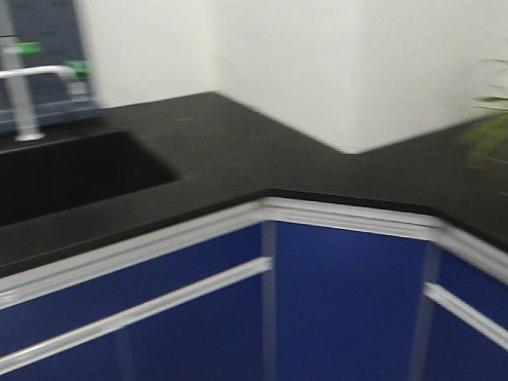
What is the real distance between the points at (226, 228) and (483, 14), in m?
1.060
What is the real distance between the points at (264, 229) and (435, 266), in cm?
40.0
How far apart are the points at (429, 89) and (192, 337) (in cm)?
100.4
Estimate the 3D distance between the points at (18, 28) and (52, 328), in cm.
88.2
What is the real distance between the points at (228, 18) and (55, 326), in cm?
97.9
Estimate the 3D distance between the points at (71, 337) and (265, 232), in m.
0.494
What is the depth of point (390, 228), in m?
1.170
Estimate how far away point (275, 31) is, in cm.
135.7
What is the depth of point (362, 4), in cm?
125.4
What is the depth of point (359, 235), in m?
1.193
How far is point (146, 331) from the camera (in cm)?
119.2
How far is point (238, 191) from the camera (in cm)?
116.3
